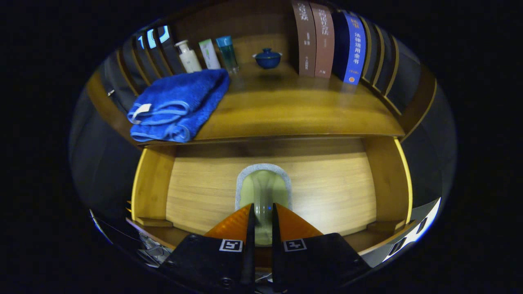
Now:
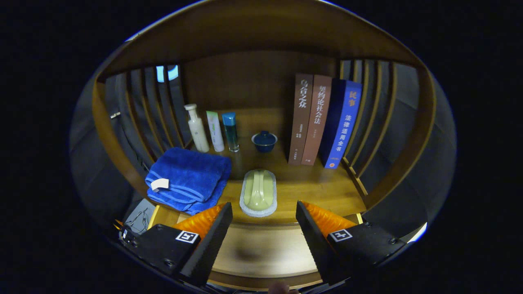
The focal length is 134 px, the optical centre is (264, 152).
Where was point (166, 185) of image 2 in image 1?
[146, 109]
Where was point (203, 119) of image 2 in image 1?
[196, 51]
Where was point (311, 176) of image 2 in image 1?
[329, 86]
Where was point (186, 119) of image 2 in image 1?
[177, 54]
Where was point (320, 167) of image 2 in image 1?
[338, 81]
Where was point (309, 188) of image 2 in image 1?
[331, 95]
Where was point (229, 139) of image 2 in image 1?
[226, 60]
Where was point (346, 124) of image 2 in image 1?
[358, 39]
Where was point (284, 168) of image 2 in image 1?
[295, 79]
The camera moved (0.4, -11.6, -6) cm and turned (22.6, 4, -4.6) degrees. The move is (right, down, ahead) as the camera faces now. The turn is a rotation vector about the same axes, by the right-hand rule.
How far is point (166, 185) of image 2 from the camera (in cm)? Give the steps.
In image 1: (146, 109)
Lens distortion: too large to triangulate
Depth by eye ≈ 21.1 cm
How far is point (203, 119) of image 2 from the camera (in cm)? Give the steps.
In image 1: (196, 51)
Lens distortion: too large to triangulate
Depth by eye ≈ 44.7 cm
